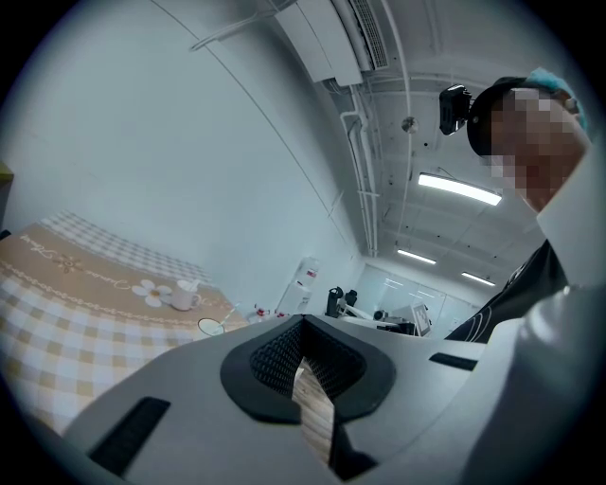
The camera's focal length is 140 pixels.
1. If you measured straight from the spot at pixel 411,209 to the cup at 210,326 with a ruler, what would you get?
4.44 metres
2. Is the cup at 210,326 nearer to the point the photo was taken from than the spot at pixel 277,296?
yes
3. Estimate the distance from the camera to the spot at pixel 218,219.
1.03 metres
